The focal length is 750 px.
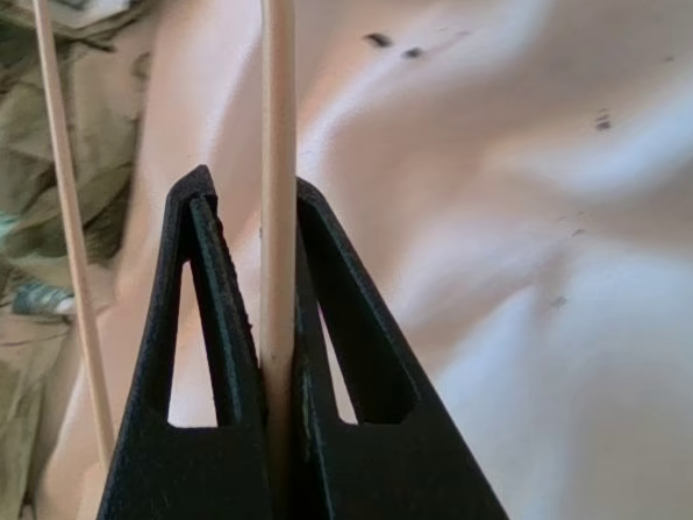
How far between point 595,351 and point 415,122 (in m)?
0.047

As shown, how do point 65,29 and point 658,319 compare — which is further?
point 65,29

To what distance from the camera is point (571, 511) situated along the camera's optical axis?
5.12 inches

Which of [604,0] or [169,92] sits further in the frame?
[169,92]

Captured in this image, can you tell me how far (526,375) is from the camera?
131mm

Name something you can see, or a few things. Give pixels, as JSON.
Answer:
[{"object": "hanger", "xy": [276, 91]}]

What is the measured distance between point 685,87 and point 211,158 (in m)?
0.107

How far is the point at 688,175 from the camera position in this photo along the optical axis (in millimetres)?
107

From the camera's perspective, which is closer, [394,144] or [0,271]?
[394,144]

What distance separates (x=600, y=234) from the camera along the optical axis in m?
0.117

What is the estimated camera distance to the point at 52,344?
278 millimetres

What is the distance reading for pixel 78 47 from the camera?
7.64 inches

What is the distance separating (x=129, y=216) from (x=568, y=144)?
132 millimetres

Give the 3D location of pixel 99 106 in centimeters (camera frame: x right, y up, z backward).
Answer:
(-6.7, 4.2, -19.6)

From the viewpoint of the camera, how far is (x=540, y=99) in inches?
4.68

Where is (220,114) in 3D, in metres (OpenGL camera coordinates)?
(-0.030, 0.034, -0.175)

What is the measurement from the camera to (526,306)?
0.128 m
